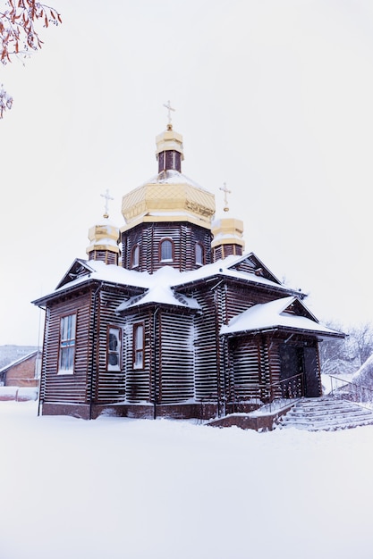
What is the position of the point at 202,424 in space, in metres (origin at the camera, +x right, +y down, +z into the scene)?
(0.56, 5.08, 15.47)

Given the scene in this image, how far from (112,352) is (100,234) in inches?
290

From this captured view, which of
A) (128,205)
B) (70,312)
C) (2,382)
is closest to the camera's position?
(70,312)

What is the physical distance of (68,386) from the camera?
60.4 ft

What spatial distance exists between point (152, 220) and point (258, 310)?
8.25 metres

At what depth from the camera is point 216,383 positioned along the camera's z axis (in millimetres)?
17016

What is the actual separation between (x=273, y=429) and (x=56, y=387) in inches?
396

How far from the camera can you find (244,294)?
61.0 feet

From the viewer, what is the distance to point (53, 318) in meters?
20.7

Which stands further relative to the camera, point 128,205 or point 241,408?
point 128,205

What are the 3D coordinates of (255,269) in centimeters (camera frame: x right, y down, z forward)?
(317, -47, 2038)

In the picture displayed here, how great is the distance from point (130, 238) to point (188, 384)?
9970 millimetres

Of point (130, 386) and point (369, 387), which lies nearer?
point (130, 386)

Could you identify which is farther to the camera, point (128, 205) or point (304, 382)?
point (128, 205)

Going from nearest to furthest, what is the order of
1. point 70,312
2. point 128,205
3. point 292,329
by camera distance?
1. point 292,329
2. point 70,312
3. point 128,205

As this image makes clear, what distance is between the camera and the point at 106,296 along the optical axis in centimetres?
1845

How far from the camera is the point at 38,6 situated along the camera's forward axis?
372cm

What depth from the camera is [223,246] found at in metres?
21.0

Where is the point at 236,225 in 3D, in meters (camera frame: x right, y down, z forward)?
(2.40, -2.60, 21.23)

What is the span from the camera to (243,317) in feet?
57.6

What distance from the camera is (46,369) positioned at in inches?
808

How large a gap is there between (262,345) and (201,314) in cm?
322

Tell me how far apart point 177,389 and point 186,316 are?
302 cm
